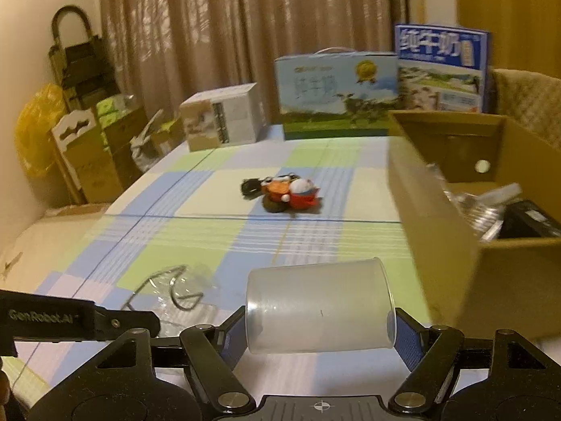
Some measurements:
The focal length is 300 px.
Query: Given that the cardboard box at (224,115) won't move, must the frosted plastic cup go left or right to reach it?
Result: left
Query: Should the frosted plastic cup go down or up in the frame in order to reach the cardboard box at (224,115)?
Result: up
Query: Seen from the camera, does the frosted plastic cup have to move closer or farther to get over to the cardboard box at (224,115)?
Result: farther
